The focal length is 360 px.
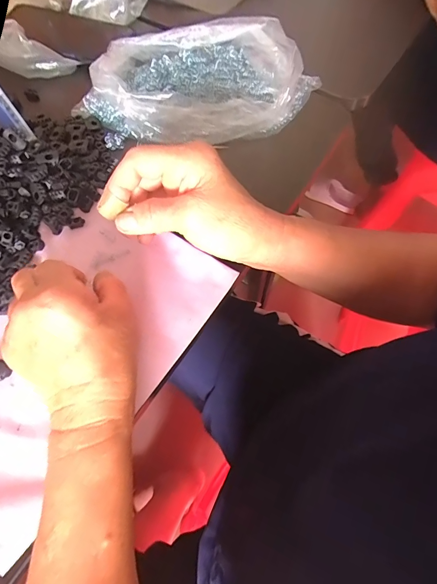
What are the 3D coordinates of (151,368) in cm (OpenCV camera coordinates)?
(-5.3, 6.0, 28.0)

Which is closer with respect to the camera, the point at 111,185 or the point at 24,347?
the point at 24,347

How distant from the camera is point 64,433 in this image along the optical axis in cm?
21.2

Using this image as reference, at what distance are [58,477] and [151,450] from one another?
0.746 metres

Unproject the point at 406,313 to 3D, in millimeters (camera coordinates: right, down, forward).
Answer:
(181, 21, 343)

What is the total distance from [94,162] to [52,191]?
5.5 cm

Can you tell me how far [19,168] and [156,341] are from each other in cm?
21.4

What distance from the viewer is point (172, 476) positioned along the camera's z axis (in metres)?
0.865

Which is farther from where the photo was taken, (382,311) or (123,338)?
(382,311)

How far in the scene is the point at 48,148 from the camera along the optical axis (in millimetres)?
346

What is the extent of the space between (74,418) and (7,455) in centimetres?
9.0

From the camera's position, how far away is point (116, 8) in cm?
45.3

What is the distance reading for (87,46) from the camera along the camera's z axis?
0.501m

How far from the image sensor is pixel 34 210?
0.328 m

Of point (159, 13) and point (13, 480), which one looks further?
point (159, 13)

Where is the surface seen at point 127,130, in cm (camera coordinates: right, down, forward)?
(-9.9, -17.5, 38.1)

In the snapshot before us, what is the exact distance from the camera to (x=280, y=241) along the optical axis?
26.4 cm

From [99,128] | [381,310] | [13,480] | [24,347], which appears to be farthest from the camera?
[99,128]

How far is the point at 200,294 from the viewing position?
30.6 cm

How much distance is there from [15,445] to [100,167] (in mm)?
261

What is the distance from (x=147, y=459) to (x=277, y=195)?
0.704 meters

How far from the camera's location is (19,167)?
13.16 inches

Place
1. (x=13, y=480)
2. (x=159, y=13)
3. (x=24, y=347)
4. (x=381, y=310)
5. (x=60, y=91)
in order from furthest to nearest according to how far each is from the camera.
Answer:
(x=159, y=13)
(x=60, y=91)
(x=381, y=310)
(x=13, y=480)
(x=24, y=347)
